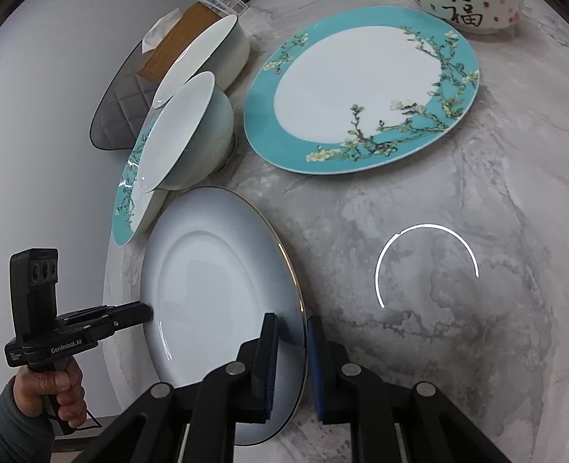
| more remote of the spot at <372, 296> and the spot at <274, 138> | spot at <274, 138> |
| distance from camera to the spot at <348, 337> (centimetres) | 12 |
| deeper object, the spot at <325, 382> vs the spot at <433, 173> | spot at <433, 173> |
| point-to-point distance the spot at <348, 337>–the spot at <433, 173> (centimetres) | 10 |
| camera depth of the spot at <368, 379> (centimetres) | 7 |
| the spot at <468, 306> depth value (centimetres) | 9 |
